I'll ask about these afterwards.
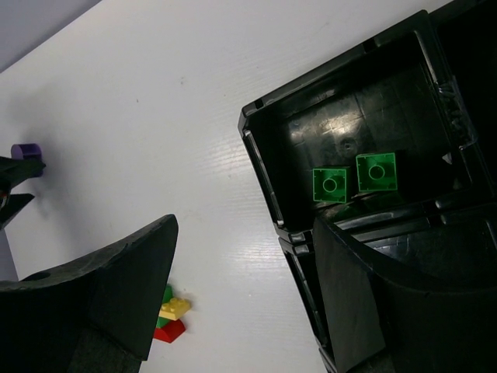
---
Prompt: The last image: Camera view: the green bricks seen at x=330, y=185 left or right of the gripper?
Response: Right

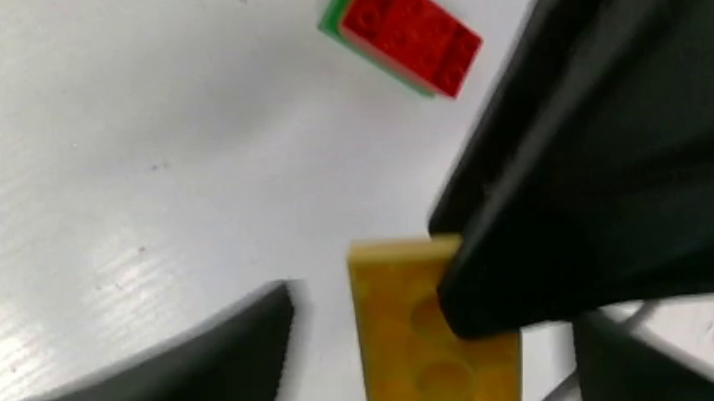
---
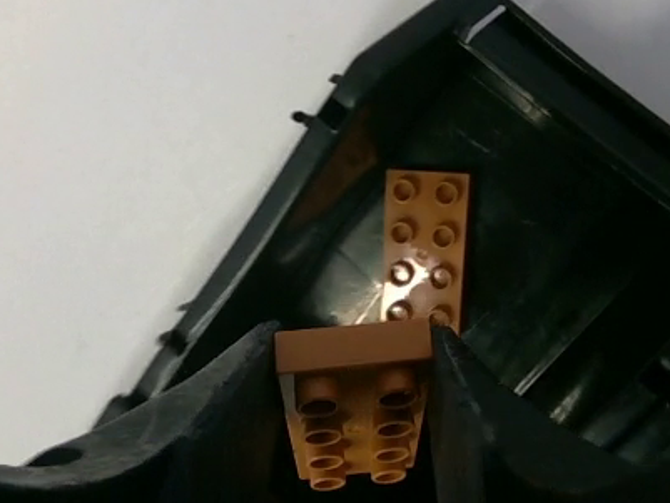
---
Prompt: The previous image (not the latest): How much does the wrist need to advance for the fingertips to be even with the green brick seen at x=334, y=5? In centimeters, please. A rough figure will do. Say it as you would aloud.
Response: Eighteen centimetres

